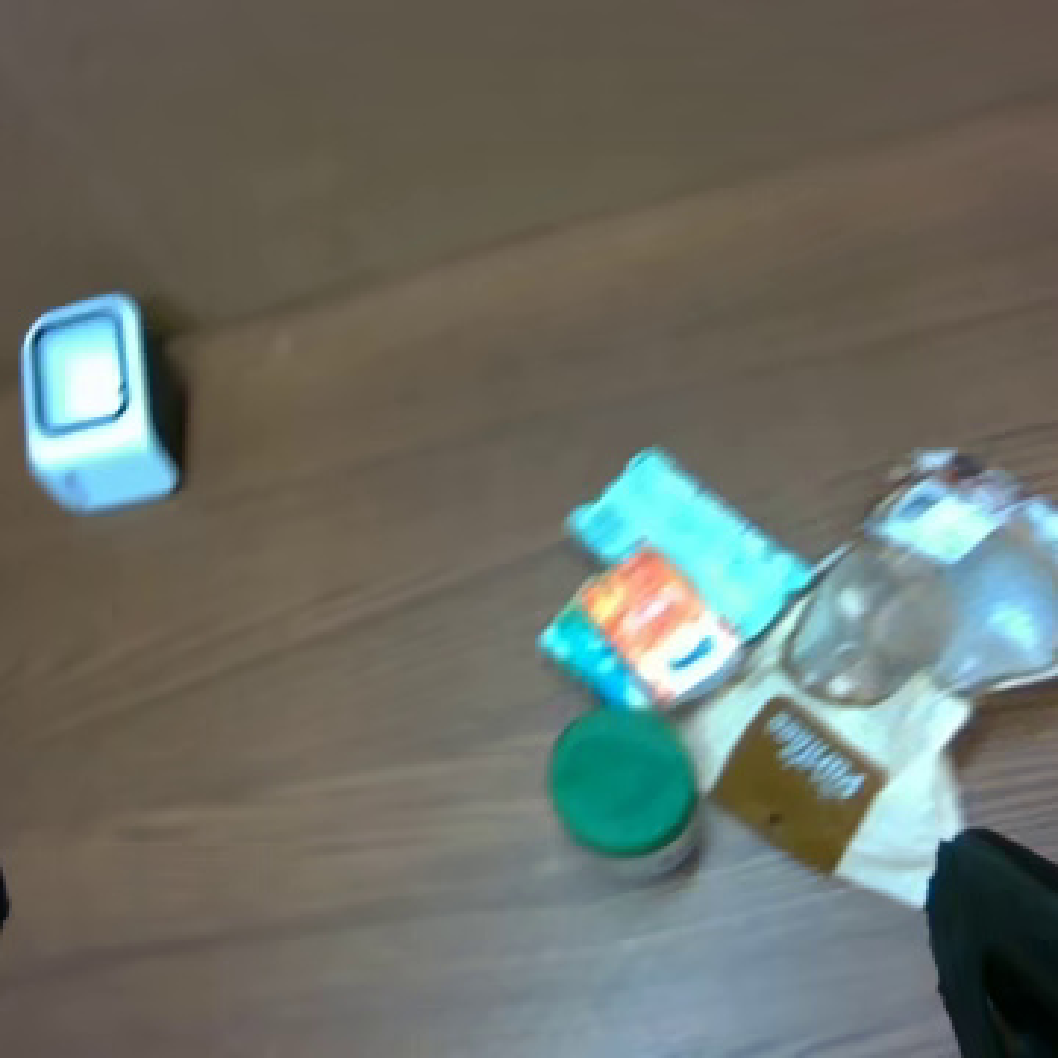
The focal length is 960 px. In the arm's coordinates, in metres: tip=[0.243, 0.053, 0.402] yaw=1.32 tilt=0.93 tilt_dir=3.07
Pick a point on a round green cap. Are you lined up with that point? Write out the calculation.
Round green cap: at (621, 780)
Where the gripper would land if it went straight down: (689, 993)
Error right in the picture ≈ -0.017 m
Error up in the picture ≈ 0.083 m
Picture right, in the arm's axes = (cos(yaw), sin(yaw)) = (cos(1.32), sin(1.32)) = (0.248, 0.969)
Picture up, in the arm's axes = (-sin(yaw), cos(yaw)) = (-0.969, 0.248)
Move = error right * picture right + error up * picture up = -0.017 * (0.248, 0.969) + 0.083 * (-0.969, 0.248) = (-0.085, 0.004) m
Target = tip + move = (0.243, 0.053) + (-0.085, 0.004) = (0.158, 0.057) m
Length of the move = sqrt((-0.085)^2 + 0.004^2) = 0.085 m
Lined up (within 0.02 m)? 0.085 >= 0.02, so no
